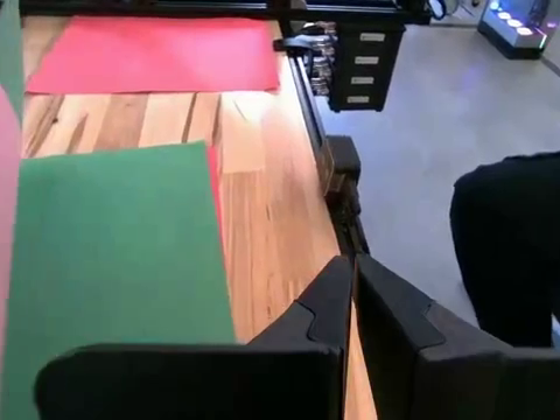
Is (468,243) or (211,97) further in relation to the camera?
(468,243)

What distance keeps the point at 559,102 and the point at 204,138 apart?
243.2cm

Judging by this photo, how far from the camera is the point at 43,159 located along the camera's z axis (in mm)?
400

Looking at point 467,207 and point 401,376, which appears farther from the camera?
point 467,207

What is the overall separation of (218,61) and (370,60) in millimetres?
319

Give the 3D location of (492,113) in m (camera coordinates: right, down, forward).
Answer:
(1.148, -0.520, 1.941)

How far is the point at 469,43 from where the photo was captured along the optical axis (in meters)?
2.574

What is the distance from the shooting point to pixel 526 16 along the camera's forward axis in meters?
2.389

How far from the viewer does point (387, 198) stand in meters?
1.464

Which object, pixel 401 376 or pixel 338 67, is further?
pixel 338 67

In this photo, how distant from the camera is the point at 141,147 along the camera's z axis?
0.421 metres

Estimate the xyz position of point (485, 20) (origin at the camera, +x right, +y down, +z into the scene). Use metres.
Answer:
(1.490, -1.374, 2.608)

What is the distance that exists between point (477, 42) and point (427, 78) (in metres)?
0.805

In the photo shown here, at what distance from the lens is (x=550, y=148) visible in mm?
1741

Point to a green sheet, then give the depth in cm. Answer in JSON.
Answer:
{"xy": [111, 257], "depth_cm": 31.9}

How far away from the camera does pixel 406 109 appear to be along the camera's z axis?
193.3 centimetres

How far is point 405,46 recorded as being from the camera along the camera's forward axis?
2.484 m

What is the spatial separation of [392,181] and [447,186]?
23.4cm
